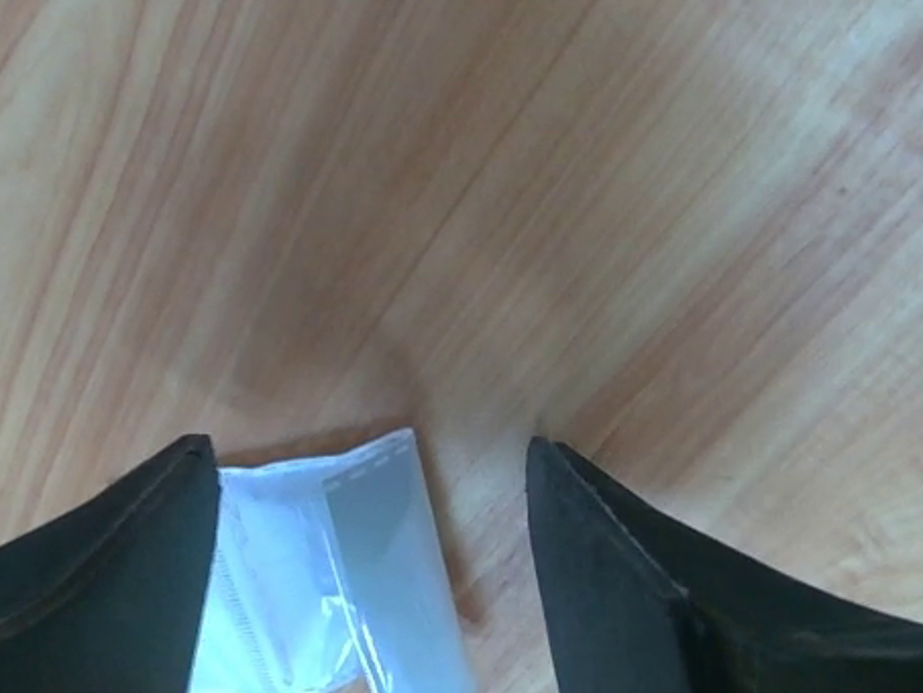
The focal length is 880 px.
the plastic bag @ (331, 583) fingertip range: 0.9 in
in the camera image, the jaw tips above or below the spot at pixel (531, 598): above
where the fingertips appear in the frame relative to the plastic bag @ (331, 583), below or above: above
